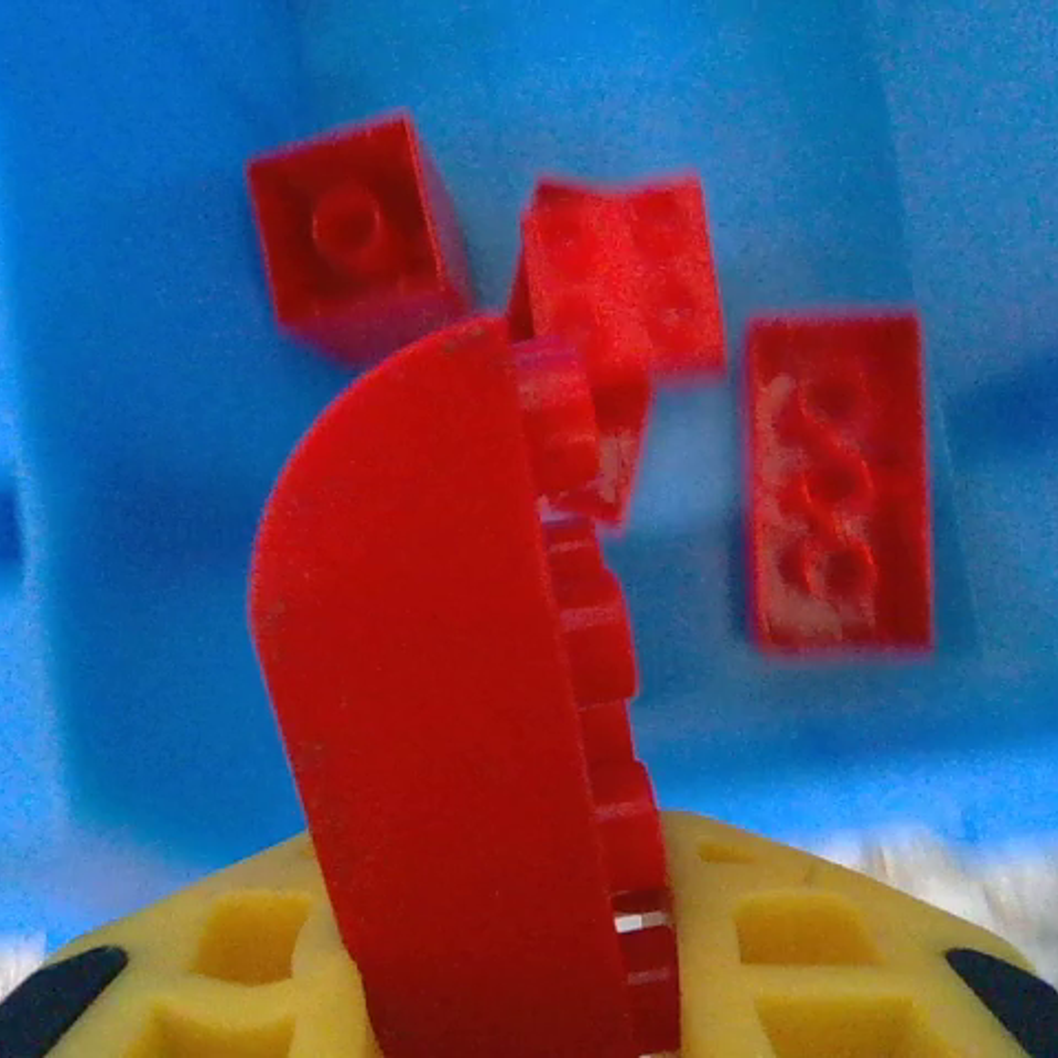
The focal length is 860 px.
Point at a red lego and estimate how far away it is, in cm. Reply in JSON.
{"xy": [444, 640], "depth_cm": 6.0}
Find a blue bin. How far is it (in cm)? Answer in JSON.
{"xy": [67, 397], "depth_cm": 9.4}
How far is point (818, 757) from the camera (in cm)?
14.1
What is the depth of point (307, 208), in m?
0.159
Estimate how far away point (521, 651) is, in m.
0.061
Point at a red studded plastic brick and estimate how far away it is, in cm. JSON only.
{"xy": [840, 501], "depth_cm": 15.9}
